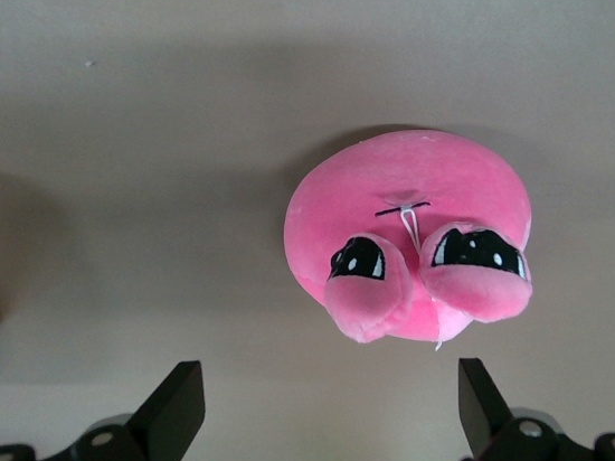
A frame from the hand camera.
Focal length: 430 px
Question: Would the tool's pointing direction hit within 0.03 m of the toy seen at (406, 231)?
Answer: nope

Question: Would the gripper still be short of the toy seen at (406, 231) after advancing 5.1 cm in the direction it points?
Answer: yep

